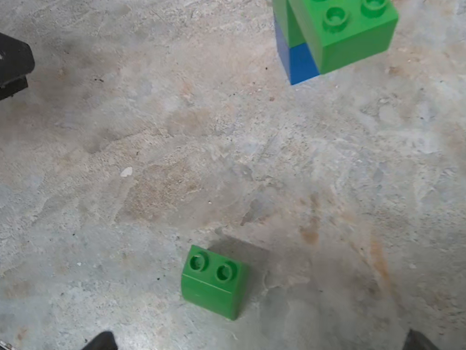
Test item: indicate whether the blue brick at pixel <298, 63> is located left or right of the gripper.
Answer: I'm going with right.
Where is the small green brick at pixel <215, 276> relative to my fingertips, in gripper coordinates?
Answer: The fingertips will meet the small green brick at pixel <215, 276> after a gripper-frame move of 2.3 centimetres to the left, 3.6 centimetres down and 6.3 centimetres forward.
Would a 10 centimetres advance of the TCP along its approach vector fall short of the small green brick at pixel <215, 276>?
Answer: No.
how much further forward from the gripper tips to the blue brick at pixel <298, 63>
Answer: The blue brick at pixel <298, 63> is 15.6 centimetres ahead.
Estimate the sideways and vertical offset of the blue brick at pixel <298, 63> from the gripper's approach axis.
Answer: Aligning the claw with the blue brick at pixel <298, 63> in the tool frame takes 2.7 centimetres to the right and 5.3 centimetres up.
